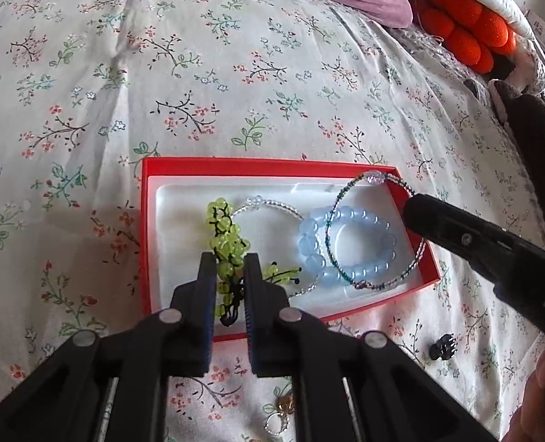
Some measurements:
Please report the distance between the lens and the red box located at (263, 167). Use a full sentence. Looking through the camera, the red box located at (263, 167) is about 160 mm away.
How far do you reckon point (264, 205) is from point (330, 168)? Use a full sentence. The straight-line distance between point (264, 205) and point (330, 168) is 51 mm.
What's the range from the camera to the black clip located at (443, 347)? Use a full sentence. In camera coordinates, the black clip located at (443, 347) has a depth of 196 mm.
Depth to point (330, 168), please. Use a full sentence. Measured from the camera, point (330, 168) is 177 mm away.
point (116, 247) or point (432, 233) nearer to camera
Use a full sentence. Between point (116, 247) and point (432, 233), the one more in the foreground is point (432, 233).
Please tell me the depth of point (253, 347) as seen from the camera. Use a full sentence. Point (253, 347) lies at roughly 75 mm from the camera.
